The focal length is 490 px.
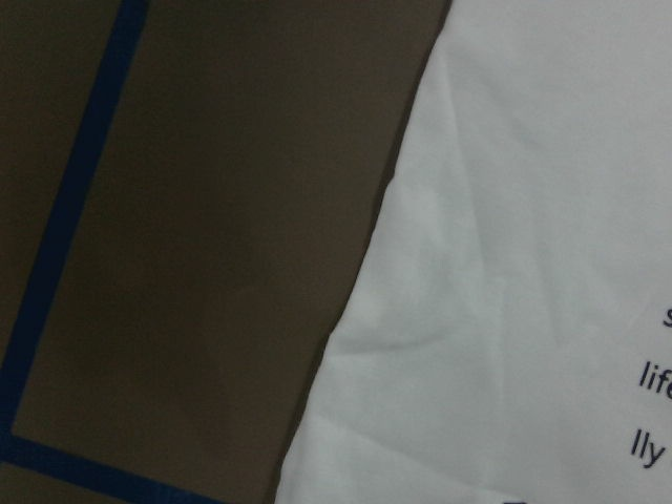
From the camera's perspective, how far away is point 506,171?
0.540 feet

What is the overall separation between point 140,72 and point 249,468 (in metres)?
0.140

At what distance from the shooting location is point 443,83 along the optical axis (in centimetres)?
16.5

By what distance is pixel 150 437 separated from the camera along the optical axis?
0.167m

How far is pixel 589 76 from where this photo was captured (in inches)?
6.54

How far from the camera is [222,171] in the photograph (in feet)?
0.546

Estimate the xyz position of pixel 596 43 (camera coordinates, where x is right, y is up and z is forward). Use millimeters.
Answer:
(89, 72, 166)

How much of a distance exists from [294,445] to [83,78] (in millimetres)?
143

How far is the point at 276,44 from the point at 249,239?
6.7 cm

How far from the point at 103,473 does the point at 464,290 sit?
13.7 centimetres

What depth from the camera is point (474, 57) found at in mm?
165

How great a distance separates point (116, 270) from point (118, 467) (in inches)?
2.65

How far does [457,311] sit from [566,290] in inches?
1.50

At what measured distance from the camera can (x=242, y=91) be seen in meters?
0.166

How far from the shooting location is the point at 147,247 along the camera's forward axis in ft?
0.546

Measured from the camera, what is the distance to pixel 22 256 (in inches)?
6.56

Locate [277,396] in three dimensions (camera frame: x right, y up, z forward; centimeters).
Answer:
(-2.0, -4.9, 16.7)

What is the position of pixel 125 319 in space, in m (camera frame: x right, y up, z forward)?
(-0.072, -0.022, 0.167)
